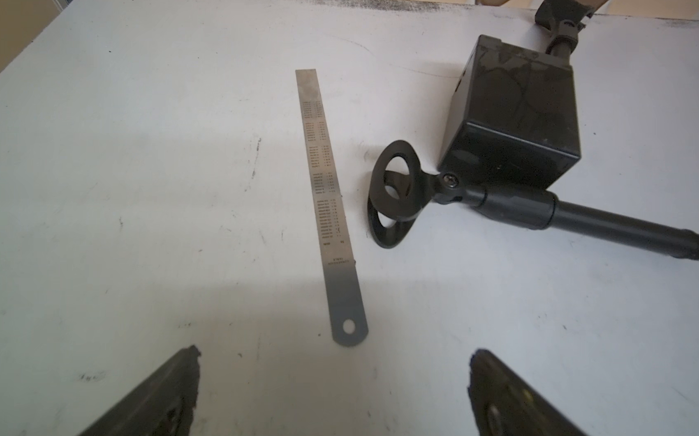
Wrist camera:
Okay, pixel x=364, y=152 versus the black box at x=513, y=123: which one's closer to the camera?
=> The black box at x=513, y=123 is closer.
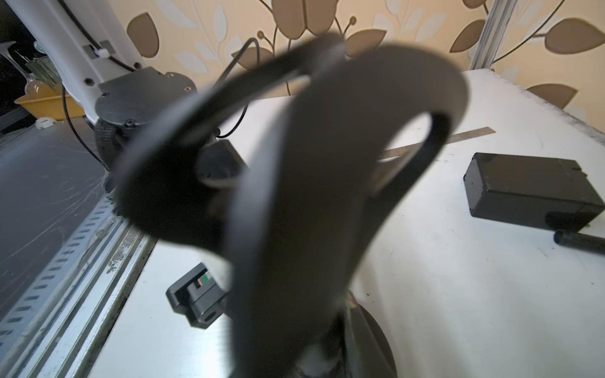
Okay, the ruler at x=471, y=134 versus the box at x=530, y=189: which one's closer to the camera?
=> The box is closer.
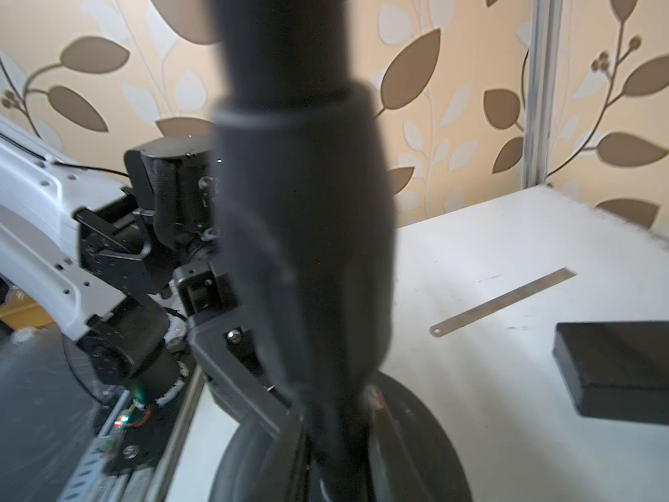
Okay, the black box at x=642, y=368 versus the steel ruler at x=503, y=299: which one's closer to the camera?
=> The black box is closer.
